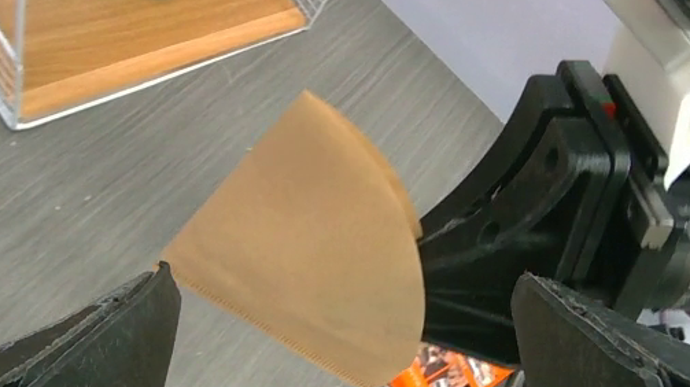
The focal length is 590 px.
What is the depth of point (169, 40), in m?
0.513
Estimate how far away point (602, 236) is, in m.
0.185
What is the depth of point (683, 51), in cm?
15.2
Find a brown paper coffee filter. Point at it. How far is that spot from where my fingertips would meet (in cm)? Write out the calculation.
Where the fingertips would meet: pixel (348, 284), depth ≈ 14.9 cm
Brown paper coffee filter: pixel (294, 250), depth ≈ 21.1 cm
Ahead = object depth − fingertip depth = 21.1 − 14.9 = 6.2 cm
Right of the fingertips ≈ -2.0 cm
Down from the fingertips ≈ -0.4 cm
Straight-line distance = √(ahead² + right² + down²) = √(6.2² + (-2.0)² + (-0.4)²) = 6.5 cm
